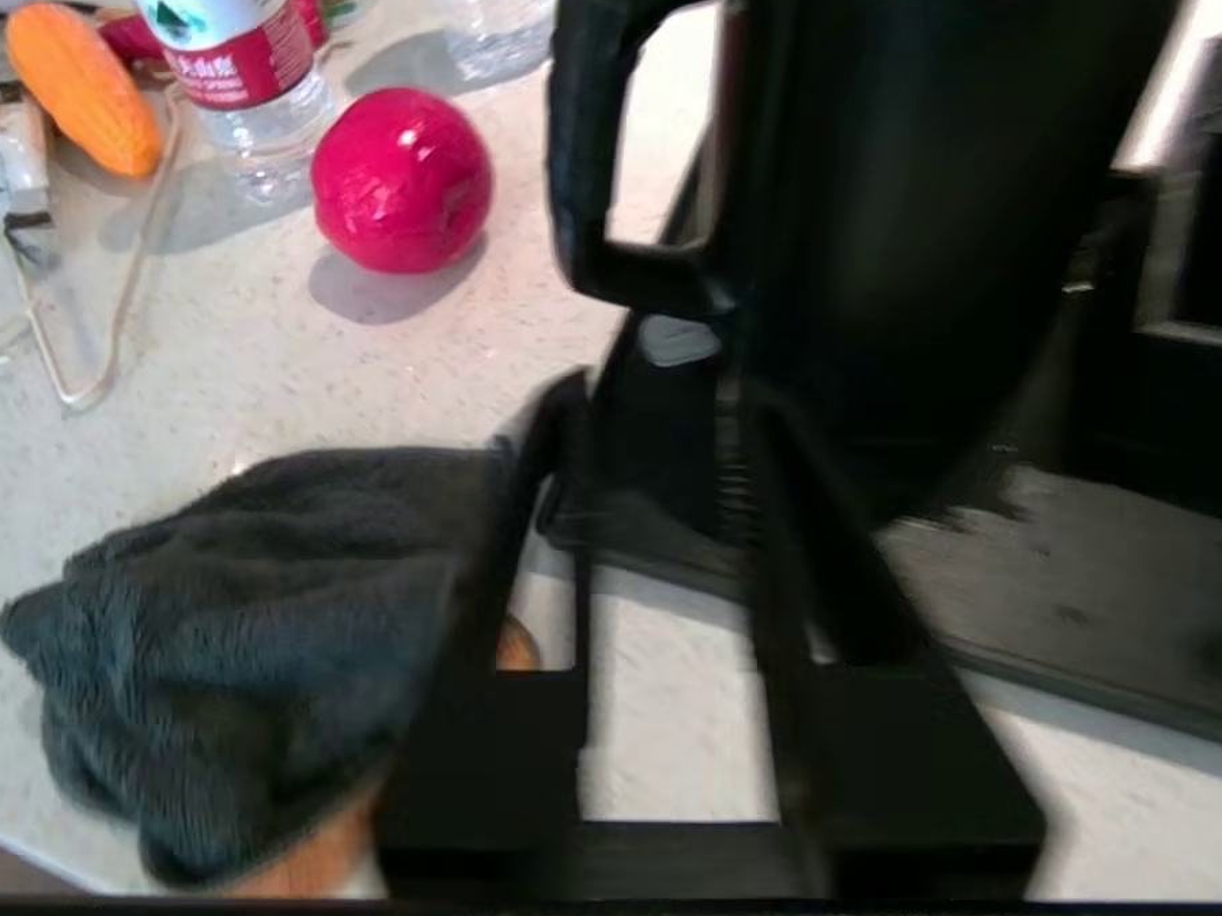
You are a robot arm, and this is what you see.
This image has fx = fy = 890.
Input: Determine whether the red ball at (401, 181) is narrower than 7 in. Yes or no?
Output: yes
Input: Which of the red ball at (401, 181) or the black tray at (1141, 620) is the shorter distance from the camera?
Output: black tray
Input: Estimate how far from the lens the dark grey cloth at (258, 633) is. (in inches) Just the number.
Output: 11.1
